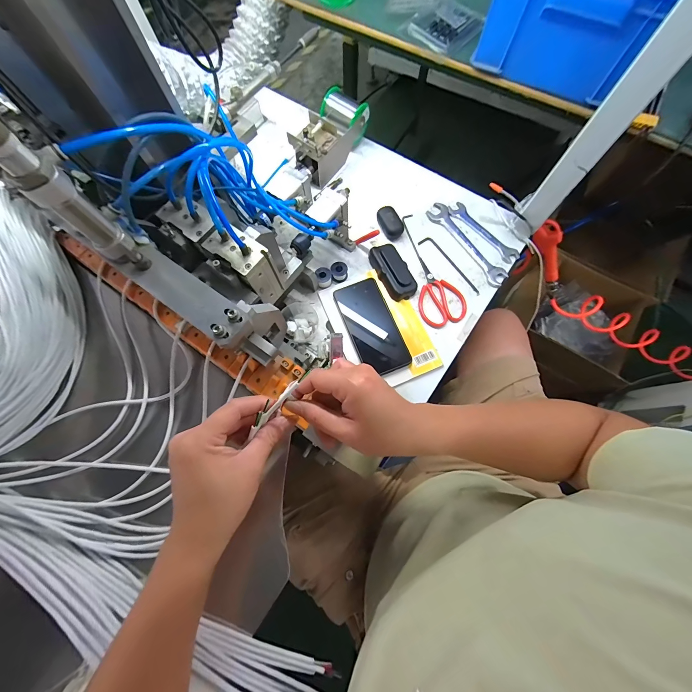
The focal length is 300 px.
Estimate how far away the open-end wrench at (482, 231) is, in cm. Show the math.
Opposite edges: (452, 206), (516, 260)
Real size across the line of sight ≈ 15.6 cm
Size in the image = √((516 - 452)² + (260 - 206)²) = 84 px
Depth = focal length × real size / size in the image = 300 × 15.6 / 84 = 55.7 cm
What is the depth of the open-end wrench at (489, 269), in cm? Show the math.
Opposite edges: (431, 206), (502, 282)
Real size across the line of sight ≈ 19.1 cm
Size in the image = √((502 - 431)² + (282 - 206)²) = 104 px
Depth = focal length × real size / size in the image = 300 × 19.1 / 104 = 55.1 cm
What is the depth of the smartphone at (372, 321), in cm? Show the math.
Opposite edges: (352, 284), (391, 372)
Real size across the line of sight ≈ 16.2 cm
Size in the image = √((391 - 352)² + (372 - 284)²) = 96 px
Depth = focal length × real size / size in the image = 300 × 16.2 / 96 = 50.6 cm
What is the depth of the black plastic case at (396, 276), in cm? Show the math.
Opposite edges: (374, 246), (408, 299)
Real size across the line of sight ≈ 11.1 cm
Size in the image = √((408 - 374)² + (299 - 246)²) = 63 px
Depth = focal length × real size / size in the image = 300 × 11.1 / 63 = 52.9 cm
